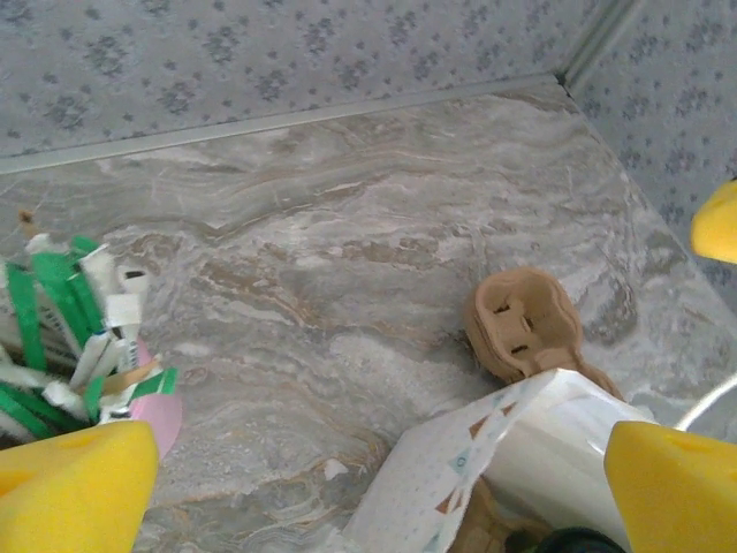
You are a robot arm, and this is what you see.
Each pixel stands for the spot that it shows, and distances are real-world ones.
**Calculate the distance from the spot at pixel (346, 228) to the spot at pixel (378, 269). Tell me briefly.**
Best guess: 6.4 cm.

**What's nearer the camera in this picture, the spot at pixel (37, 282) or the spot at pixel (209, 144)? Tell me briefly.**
The spot at pixel (37, 282) is closest.

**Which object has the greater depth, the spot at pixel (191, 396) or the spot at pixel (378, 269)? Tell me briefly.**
I'd go with the spot at pixel (378, 269).

